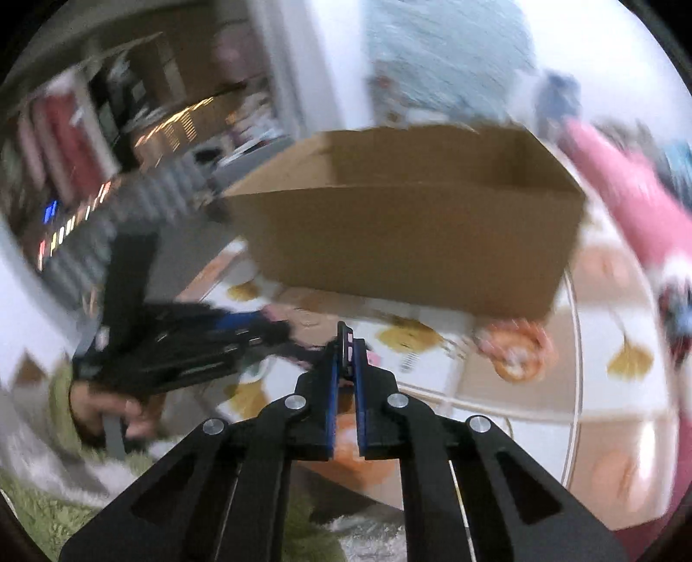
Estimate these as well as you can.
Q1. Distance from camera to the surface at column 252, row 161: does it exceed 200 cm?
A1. Nope

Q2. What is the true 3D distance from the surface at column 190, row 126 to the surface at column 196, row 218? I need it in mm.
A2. 1014

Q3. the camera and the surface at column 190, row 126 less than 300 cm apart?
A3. Yep

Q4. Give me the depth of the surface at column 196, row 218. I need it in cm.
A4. 199.0

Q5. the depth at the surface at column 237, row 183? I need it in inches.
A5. 9.4

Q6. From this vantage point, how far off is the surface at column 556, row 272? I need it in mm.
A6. 138

